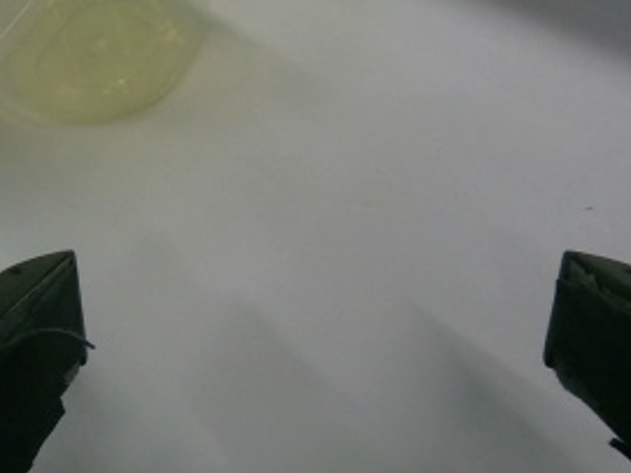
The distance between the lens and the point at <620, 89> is 16 cm.
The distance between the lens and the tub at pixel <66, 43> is 18 cm.
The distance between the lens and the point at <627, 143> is 15 cm.
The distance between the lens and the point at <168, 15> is 18 cm.
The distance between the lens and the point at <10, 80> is 17 cm.
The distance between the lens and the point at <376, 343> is 13 cm.
